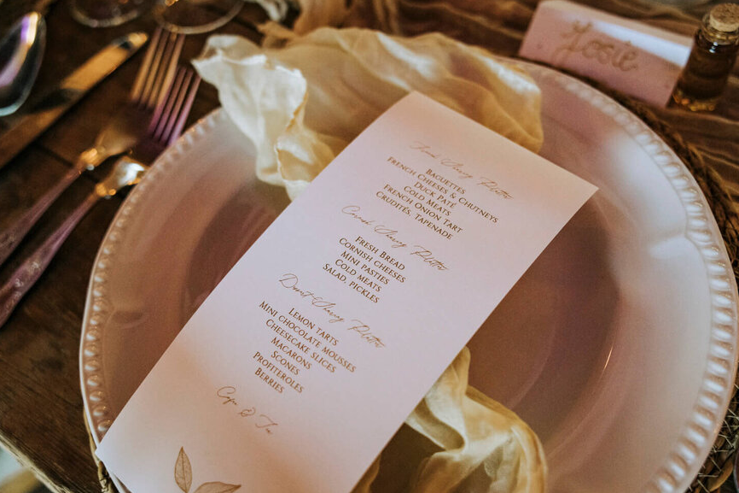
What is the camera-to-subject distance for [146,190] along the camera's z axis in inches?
17.2

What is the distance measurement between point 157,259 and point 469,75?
260mm

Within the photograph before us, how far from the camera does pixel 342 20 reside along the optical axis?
617mm

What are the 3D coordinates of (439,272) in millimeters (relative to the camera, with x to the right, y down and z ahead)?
(38, 14, 331)

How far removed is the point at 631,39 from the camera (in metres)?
0.53

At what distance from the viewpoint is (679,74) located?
1.67ft

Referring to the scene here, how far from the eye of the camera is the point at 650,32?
52 centimetres

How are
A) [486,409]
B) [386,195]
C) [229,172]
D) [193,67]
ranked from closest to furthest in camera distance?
[486,409]
[386,195]
[229,172]
[193,67]

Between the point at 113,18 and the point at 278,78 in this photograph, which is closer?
the point at 278,78

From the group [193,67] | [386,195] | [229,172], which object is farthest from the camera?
[193,67]

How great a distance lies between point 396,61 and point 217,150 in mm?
150

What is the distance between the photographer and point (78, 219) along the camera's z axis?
19.5 inches

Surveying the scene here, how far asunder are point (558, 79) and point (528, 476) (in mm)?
299

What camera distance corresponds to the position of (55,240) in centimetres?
48

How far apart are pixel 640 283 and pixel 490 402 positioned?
5.2 inches

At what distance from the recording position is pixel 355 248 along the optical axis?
1.14ft

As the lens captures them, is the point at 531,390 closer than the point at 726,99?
Yes

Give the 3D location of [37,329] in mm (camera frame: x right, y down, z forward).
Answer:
(-247, 62, 451)

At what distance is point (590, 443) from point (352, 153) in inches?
8.6

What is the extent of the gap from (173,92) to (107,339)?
0.27 m

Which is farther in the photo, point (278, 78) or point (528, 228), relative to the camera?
point (278, 78)

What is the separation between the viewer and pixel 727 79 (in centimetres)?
51

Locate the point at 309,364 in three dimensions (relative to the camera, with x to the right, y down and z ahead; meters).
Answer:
(-0.03, 0.06, 0.31)
